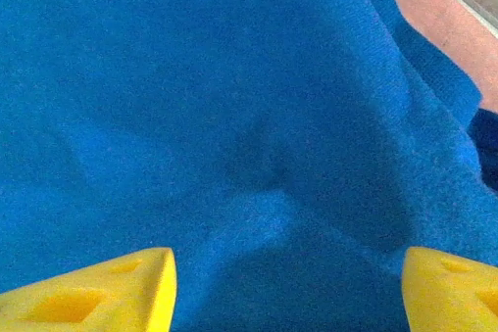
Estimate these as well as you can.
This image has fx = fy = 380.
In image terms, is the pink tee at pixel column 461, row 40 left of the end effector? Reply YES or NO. NO
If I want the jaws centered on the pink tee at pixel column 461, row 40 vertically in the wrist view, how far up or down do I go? up 3.6 cm
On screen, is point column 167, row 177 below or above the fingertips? above
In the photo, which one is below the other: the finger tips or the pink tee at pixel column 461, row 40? the finger tips
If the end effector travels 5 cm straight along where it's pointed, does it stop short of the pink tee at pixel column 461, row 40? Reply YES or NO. YES
